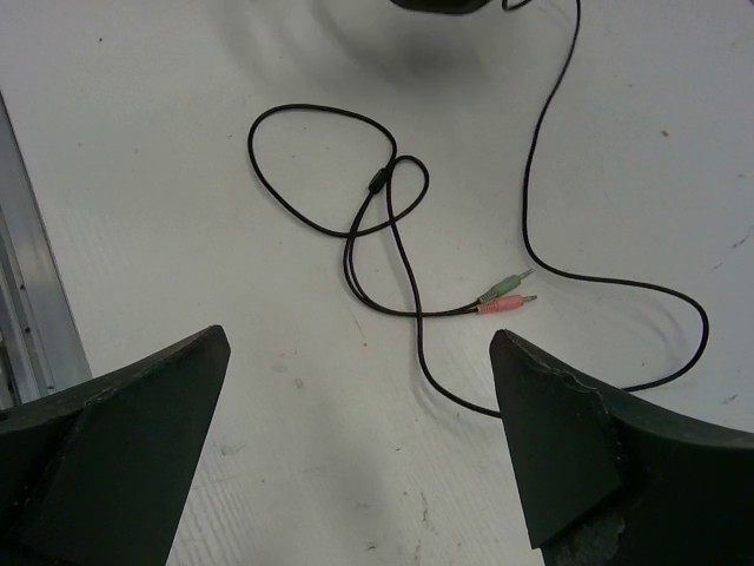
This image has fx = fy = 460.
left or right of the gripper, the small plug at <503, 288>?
Right.
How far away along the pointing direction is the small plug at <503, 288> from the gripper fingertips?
12.1 cm.
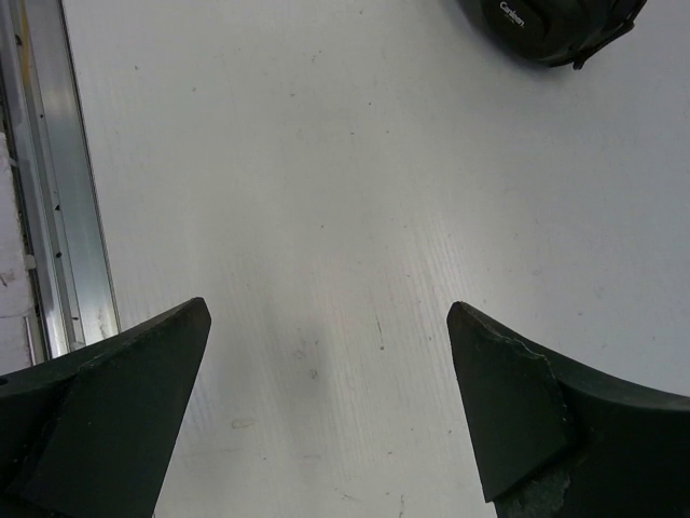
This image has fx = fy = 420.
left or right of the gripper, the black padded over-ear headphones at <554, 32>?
Right.
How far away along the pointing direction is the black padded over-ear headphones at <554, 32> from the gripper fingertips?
23.0 cm.
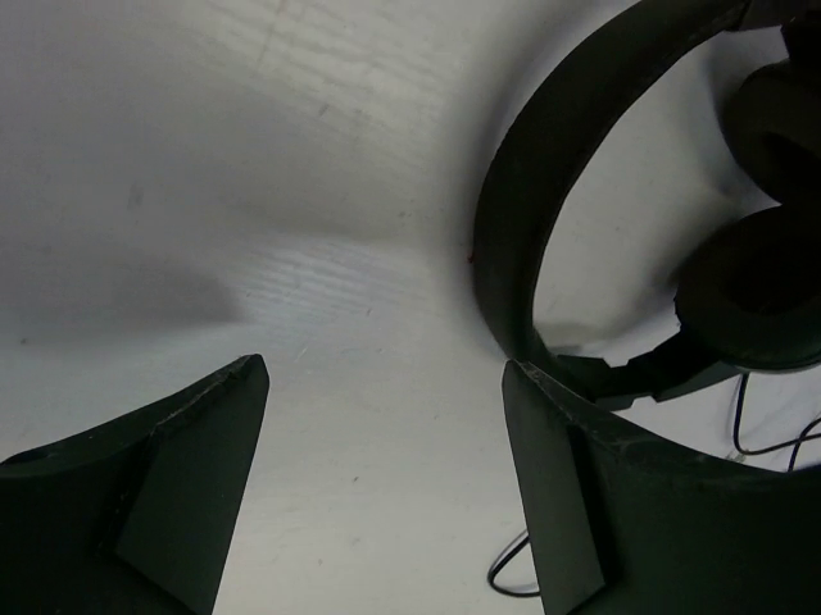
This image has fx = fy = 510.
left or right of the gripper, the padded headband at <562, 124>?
Right.
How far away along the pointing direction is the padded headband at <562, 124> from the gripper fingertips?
5.1 cm.
